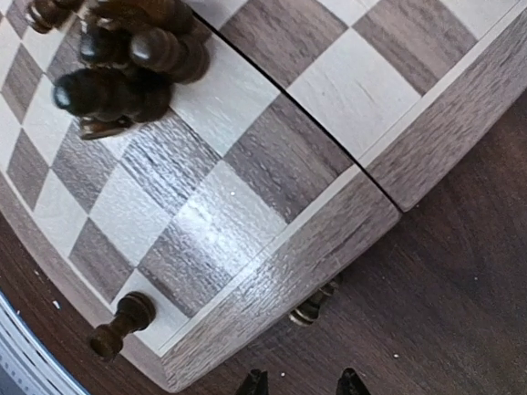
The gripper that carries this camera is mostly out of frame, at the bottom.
Operator: Which way should the end effector shift to line up with the corner pawn @ <118, 327>, left or right?
(A) right
(B) left
Robot: (B)
Operator: how far forward must the claw go to be level with the corner pawn @ <118, 327>
Robot: 1.1 centimetres.
